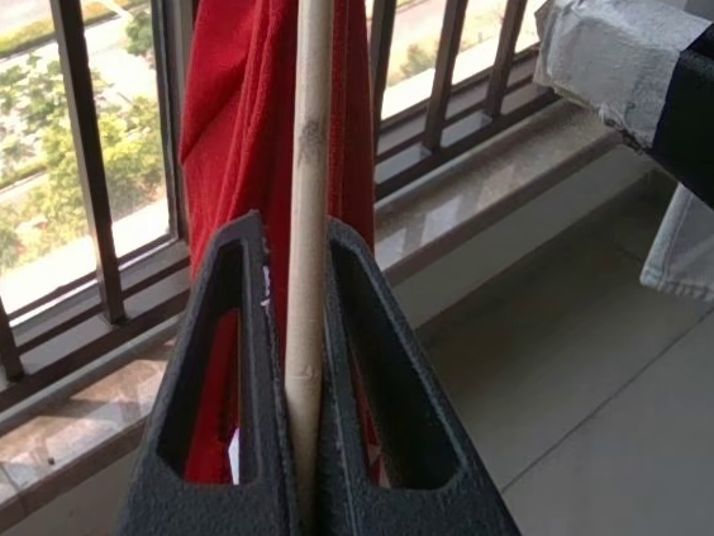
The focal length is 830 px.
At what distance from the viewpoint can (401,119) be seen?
0.98m

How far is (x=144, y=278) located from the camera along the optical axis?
2.516ft

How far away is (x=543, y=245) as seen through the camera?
46.16 inches

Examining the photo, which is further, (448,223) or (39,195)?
(448,223)

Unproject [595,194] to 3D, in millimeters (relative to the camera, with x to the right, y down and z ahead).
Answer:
(314, -98, 1187)

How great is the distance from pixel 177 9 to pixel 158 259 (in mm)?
253

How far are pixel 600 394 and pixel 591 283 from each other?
0.18m

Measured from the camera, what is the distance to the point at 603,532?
951mm

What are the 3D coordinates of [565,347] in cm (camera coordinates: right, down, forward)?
(26.1, 10.2, 111.9)

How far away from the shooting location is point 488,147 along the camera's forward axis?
103.6cm

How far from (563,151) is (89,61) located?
2.077 feet

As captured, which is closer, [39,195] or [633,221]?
[39,195]

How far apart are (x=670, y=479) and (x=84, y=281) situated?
0.69 meters

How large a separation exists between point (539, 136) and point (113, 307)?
59.6 centimetres

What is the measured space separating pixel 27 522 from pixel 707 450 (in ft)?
2.52

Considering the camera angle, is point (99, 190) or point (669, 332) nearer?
point (99, 190)

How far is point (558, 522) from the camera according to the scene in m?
0.95

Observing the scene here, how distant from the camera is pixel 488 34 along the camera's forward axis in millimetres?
1000

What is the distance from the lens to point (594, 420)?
1.05m

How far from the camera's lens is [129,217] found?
29.42 inches

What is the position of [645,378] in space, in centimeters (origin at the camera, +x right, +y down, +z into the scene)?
(35.1, 13.7, 110.5)
